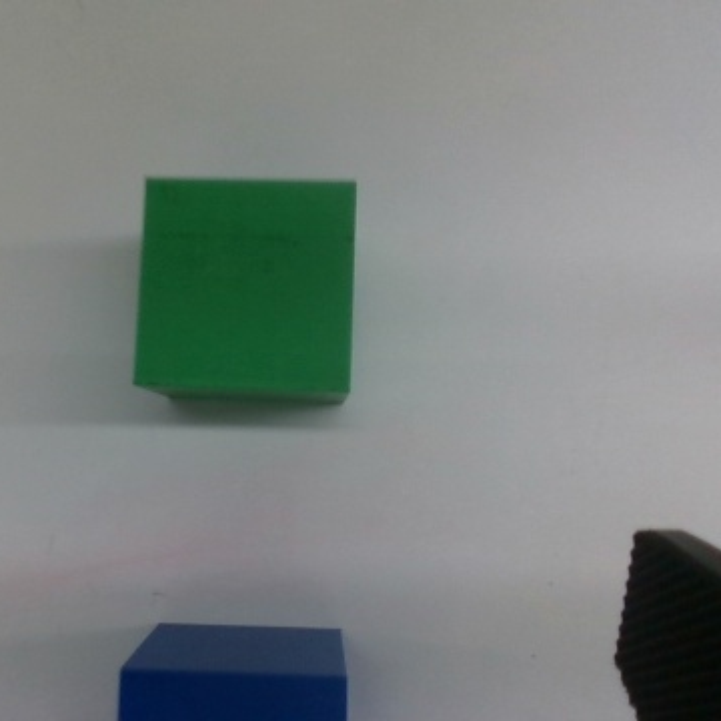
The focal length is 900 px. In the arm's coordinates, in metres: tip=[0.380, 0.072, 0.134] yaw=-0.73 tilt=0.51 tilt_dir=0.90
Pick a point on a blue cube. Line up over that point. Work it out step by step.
Blue cube: at (233, 673)
Where the gripper would land: (279, 556)
Error right in the picture ≈ -0.010 m
Error up in the picture ≈ -0.021 m
Picture right, in the arm's axes = (cos(yaw), sin(yaw)) = (cos(-0.73), sin(-0.73)) = (0.745, -0.667)
Picture up, in the arm's axes = (-sin(yaw), cos(yaw)) = (0.667, 0.745)
Move = error right * picture right + error up * picture up = -0.010 * (0.745, -0.667) + (-0.021) * (0.667, 0.745) = (-0.021, -0.009) m
New position = tip + move = (0.380, 0.072) + (-0.021, -0.009) = (0.359, 0.063) m
Length of the move = sqrt((-0.021)^2 + (-0.009)^2) = 0.023 m
Lined up before moving (within 0.02 m)? 0.023 >= 0.02, so no
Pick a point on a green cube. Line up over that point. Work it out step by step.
Green cube: at (249, 291)
Where the gripper would land: (279, 556)
Error right in the picture ≈ -0.007 m
Error up in the picture ≈ 0.061 m
Picture right, in the arm's axes = (cos(yaw), sin(yaw)) = (cos(-0.73), sin(-0.73)) = (0.745, -0.667)
Picture up, in the arm's axes = (-sin(yaw), cos(yaw)) = (0.667, 0.745)
Move = error right * picture right + error up * picture up = -0.007 * (0.745, -0.667) + 0.061 * (0.667, 0.745) = (0.035, 0.050) m
New position = tip + move = (0.380, 0.072) + (0.035, 0.050) = (0.415, 0.122) m
Length of the move = sqrt(0.035^2 + 0.050^2) = 0.061 m
Lined up before moving (within 0.02 m)? 0.061 >= 0.02, so no
